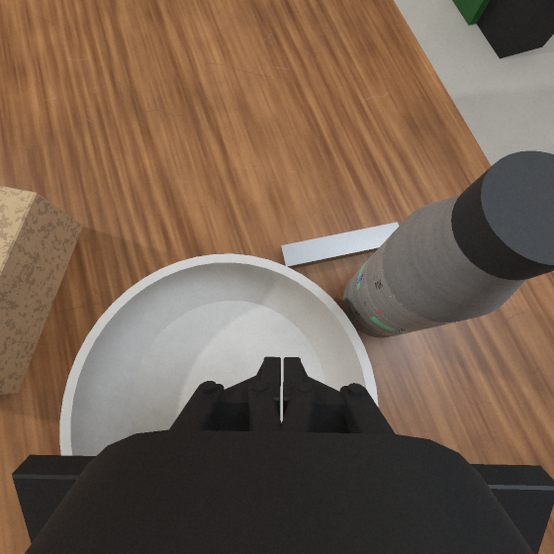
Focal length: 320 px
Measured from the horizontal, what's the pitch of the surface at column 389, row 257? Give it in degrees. 90 degrees
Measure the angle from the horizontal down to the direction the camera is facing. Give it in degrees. 75 degrees
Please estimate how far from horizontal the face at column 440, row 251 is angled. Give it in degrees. 71 degrees
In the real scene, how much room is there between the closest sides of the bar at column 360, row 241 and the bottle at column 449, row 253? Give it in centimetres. 1.0 centimeters
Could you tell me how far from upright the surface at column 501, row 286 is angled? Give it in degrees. 20 degrees
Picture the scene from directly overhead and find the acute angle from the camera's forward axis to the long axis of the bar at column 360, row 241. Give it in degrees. 75 degrees
